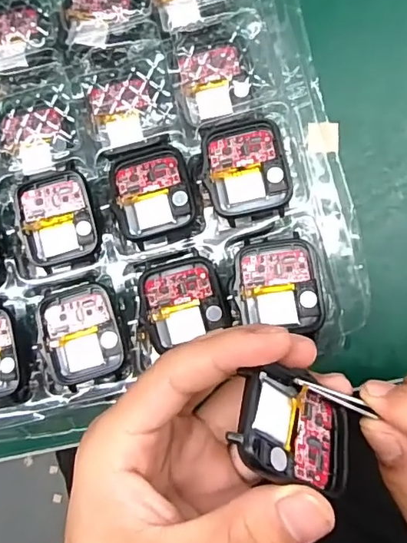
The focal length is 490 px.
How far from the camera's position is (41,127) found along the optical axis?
241 millimetres

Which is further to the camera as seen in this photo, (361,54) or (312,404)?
(361,54)

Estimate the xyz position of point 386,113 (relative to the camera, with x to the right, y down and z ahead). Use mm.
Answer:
(93, -82, 246)

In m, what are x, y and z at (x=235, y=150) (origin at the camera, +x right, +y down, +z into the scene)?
(0.015, -0.058, 0.226)

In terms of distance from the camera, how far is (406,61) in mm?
243

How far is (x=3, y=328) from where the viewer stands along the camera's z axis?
241 millimetres

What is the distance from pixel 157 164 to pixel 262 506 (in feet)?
0.500

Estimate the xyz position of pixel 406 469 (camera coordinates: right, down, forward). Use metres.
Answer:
(0.071, 0.068, 0.178)

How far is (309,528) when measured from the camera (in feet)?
0.505

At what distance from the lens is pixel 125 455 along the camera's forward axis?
0.586 feet

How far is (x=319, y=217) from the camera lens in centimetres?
22.9

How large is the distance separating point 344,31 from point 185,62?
83 millimetres

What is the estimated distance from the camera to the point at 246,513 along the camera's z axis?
0.519 feet

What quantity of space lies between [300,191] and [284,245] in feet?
0.092

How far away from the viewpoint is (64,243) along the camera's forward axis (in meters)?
0.237

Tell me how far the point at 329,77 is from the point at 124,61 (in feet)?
0.344

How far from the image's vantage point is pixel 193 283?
23.0 cm

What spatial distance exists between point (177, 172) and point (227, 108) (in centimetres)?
4.3

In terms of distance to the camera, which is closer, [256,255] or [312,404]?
[312,404]

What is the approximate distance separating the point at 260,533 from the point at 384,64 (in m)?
0.218
